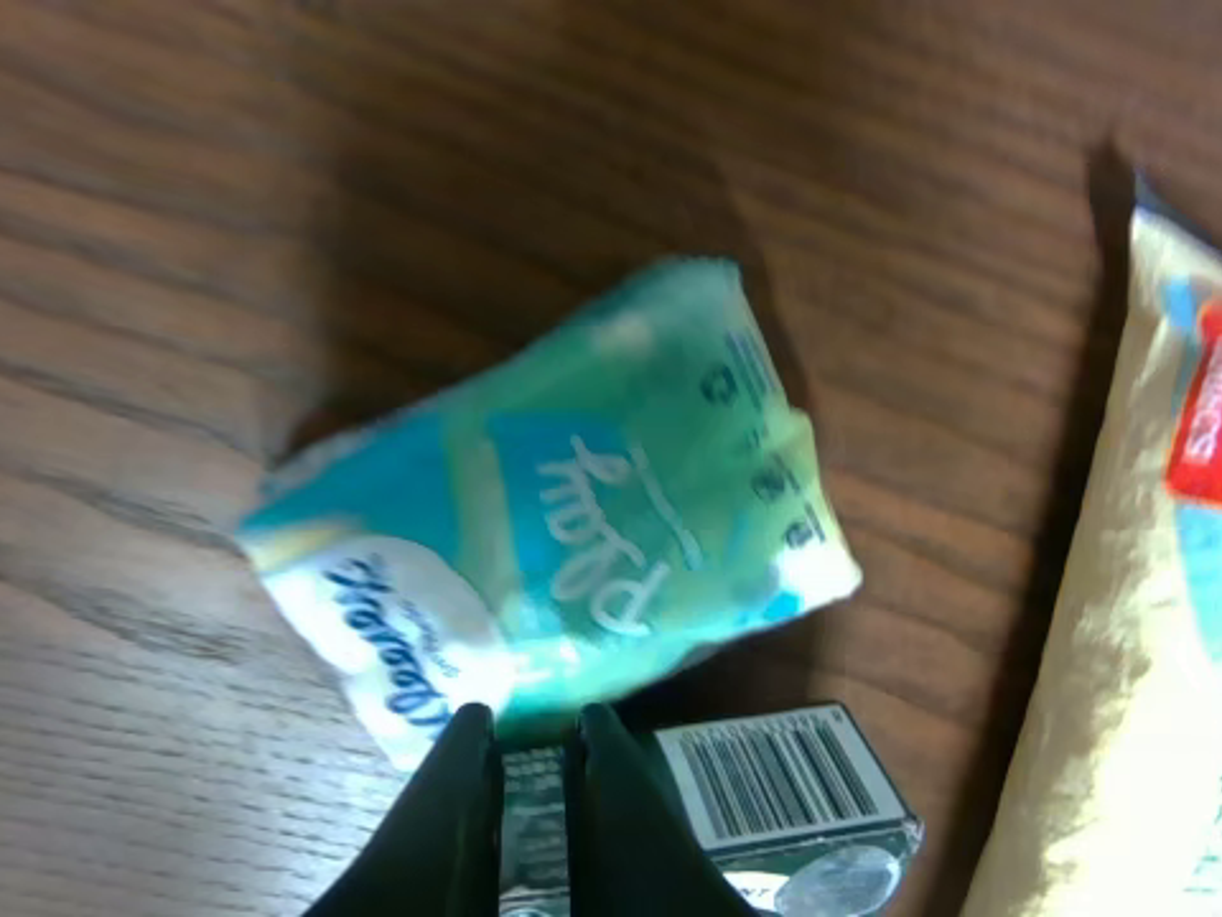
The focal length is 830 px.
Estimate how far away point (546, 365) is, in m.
0.104
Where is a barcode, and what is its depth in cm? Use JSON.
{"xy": [777, 775], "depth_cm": 11.6}
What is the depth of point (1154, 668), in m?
0.118
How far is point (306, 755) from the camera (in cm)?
14.4
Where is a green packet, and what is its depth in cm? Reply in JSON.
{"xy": [515, 546], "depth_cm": 10.4}
